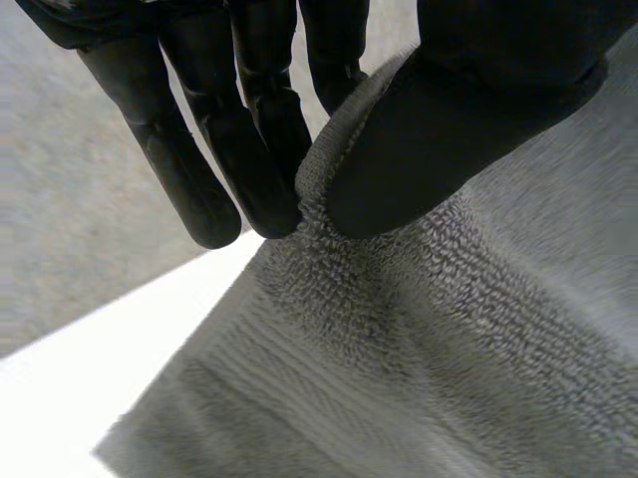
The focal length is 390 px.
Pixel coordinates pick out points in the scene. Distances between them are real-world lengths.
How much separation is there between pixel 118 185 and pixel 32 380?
25.8cm

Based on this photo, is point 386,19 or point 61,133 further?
point 386,19

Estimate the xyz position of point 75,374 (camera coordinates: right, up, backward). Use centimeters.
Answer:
(-25.7, -14.0, -40.7)

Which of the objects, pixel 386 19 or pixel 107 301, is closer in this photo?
pixel 107 301

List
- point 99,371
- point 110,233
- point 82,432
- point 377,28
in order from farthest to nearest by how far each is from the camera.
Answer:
point 377,28 → point 110,233 → point 99,371 → point 82,432

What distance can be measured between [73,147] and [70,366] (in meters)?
0.272

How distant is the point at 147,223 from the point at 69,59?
8.86 inches

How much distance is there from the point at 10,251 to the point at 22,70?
0.218m

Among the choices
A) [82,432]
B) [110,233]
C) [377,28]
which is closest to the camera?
[82,432]

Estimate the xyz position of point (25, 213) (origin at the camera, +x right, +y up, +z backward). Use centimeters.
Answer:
(-36.7, 3.6, -48.3)

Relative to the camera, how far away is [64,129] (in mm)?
488

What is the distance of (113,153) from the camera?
0.524 meters

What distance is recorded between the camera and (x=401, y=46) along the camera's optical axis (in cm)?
75.9

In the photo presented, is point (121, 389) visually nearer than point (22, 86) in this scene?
Yes

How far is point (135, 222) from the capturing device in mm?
557

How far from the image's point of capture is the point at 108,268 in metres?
0.549

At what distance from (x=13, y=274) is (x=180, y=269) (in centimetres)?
20.4

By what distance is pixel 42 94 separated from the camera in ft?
1.538

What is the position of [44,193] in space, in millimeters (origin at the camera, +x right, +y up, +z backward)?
(-349, 62, -490)

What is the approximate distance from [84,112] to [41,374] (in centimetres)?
32.1

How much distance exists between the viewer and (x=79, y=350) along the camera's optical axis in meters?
0.455

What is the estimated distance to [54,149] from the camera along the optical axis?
0.487 metres

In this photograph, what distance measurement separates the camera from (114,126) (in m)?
0.518
